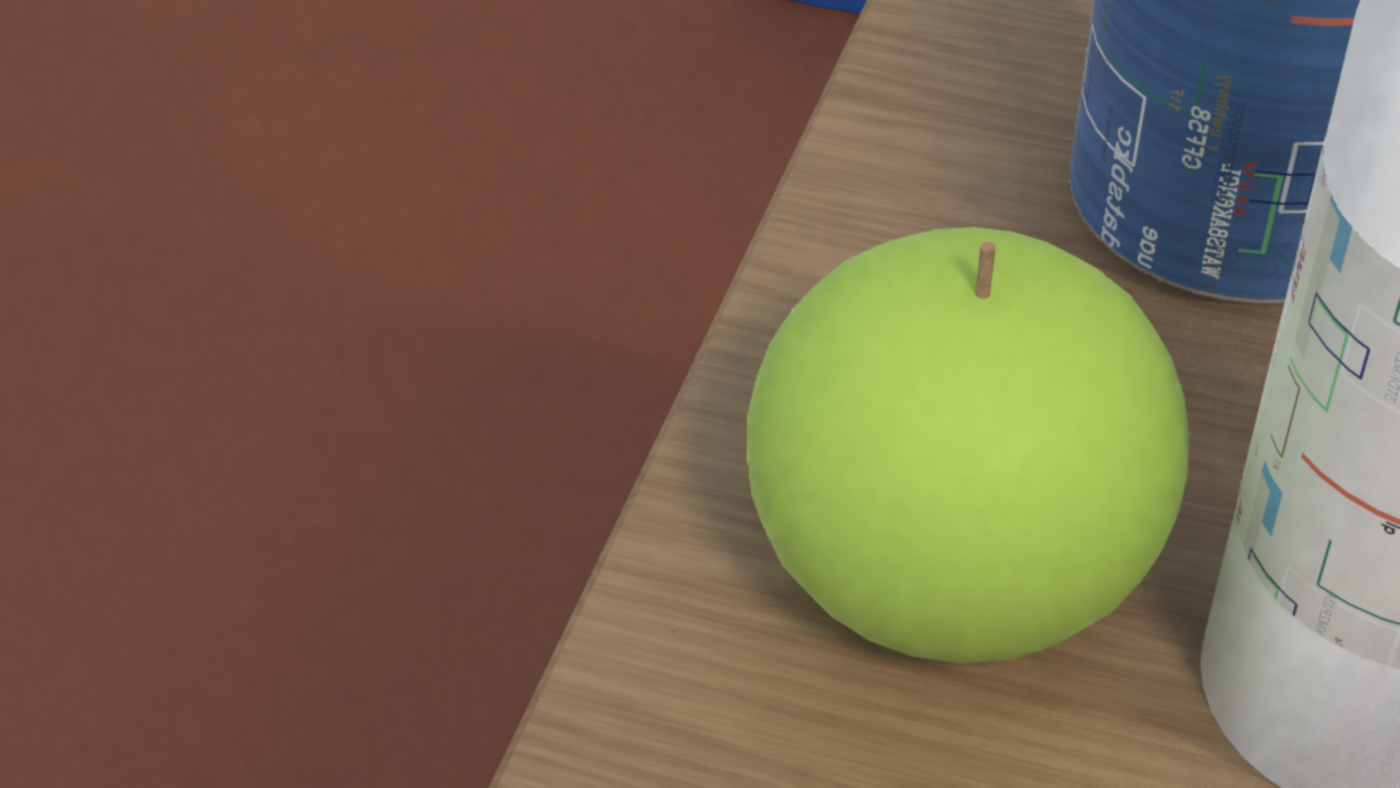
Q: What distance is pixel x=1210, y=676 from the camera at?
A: 400 mm
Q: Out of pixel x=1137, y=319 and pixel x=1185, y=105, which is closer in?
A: Pixel x=1137, y=319
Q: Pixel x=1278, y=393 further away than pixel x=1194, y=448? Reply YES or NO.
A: NO
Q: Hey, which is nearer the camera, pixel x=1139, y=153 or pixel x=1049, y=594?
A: Pixel x=1049, y=594
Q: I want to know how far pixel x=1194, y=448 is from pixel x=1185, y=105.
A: 67 mm
